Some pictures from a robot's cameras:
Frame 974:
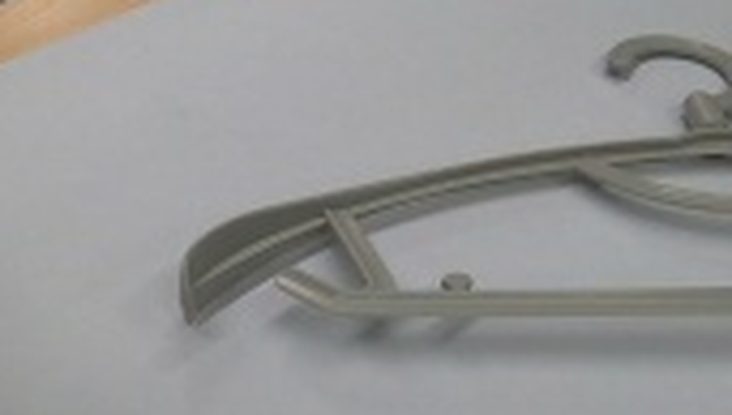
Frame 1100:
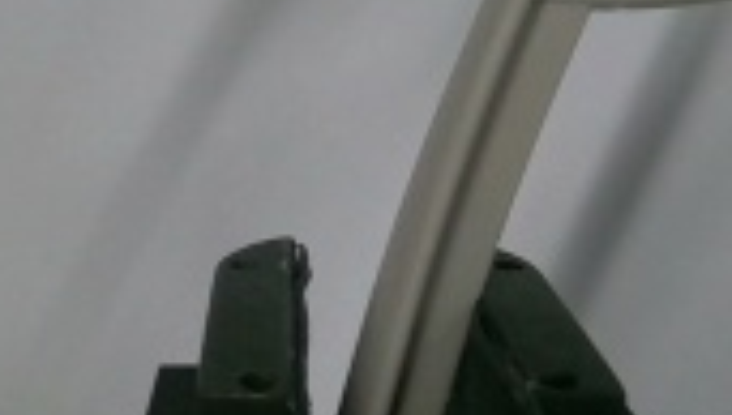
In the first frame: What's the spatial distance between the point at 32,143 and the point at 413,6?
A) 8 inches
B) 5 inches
A)
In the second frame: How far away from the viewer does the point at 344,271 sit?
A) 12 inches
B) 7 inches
B)
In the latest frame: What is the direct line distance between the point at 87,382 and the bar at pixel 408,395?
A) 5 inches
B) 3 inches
A)
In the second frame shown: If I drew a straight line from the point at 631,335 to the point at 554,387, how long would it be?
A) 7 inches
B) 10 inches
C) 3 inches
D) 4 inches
D)
